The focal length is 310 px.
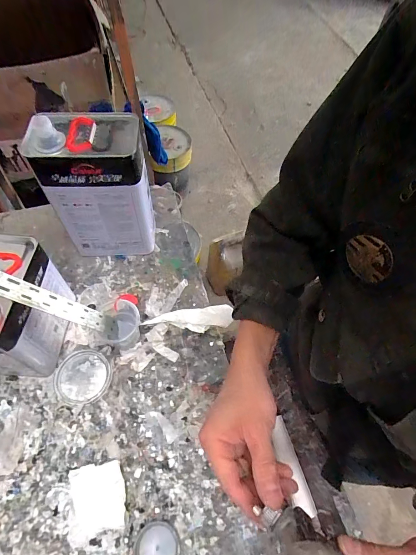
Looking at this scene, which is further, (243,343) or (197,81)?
(197,81)

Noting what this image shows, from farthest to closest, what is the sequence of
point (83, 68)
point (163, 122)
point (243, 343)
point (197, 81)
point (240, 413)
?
point (197, 81) → point (163, 122) → point (83, 68) → point (243, 343) → point (240, 413)

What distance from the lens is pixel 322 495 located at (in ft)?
1.884

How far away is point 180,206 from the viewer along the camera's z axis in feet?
5.482

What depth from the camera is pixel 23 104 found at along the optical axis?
0.776 meters

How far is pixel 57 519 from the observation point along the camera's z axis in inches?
17.47

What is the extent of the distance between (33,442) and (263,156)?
184.1 centimetres

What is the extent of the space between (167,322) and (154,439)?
20.0cm

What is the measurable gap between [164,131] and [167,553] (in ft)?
5.339

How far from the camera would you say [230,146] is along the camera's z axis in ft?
6.475

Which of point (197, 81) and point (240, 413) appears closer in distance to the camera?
point (240, 413)

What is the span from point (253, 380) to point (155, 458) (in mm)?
281

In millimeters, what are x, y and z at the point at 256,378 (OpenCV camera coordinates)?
(48, 100, 307)

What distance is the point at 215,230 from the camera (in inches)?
69.53

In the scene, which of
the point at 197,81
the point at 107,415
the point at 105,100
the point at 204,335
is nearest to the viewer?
the point at 107,415

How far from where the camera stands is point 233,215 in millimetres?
1814

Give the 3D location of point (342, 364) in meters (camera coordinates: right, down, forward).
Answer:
(0.149, 0.096, 0.343)

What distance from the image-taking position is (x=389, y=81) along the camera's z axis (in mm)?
245

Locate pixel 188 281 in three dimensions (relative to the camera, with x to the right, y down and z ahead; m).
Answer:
(-0.041, 0.009, 0.652)

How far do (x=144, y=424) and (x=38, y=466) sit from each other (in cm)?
16.5

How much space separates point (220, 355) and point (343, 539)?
34.3cm

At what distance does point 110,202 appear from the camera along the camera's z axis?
54.3cm

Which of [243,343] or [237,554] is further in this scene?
[237,554]
